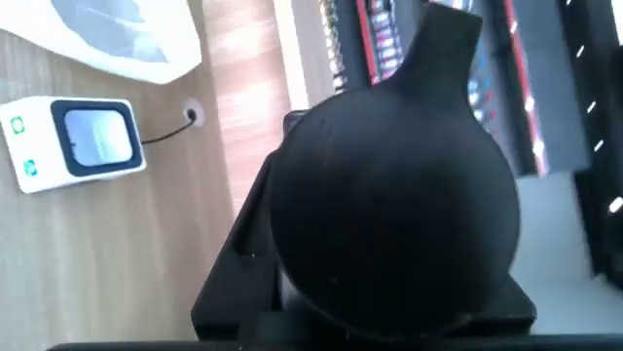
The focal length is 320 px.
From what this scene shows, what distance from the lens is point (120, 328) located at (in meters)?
0.417

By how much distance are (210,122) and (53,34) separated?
0.331m

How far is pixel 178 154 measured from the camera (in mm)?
569

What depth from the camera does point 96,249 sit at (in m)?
0.410

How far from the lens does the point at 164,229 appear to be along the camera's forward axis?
0.510 metres

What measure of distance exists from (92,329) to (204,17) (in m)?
0.628

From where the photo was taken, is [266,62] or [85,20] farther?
[266,62]

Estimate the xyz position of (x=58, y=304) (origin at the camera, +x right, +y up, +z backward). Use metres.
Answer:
(-0.287, -0.152, -0.361)

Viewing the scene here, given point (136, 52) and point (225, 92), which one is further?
point (225, 92)

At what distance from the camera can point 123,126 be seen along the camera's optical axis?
0.406 m

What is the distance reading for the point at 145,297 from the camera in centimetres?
45.9

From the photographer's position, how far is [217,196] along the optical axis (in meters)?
0.643

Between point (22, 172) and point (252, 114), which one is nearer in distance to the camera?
point (22, 172)

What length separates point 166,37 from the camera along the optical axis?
0.496 m

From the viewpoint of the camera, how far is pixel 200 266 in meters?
0.566

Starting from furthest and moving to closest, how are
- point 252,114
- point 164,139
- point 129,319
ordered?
1. point 252,114
2. point 164,139
3. point 129,319

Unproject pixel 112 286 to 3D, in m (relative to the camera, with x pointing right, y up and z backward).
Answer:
(-0.262, -0.151, -0.419)

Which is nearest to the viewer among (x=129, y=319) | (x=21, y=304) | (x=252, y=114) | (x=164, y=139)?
(x=21, y=304)

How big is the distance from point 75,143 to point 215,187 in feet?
1.004

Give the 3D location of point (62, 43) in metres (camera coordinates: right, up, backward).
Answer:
(-0.283, 0.147, -0.361)

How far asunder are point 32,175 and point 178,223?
23.0cm

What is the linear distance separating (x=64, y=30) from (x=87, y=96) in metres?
0.102

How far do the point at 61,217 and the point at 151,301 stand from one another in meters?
0.173
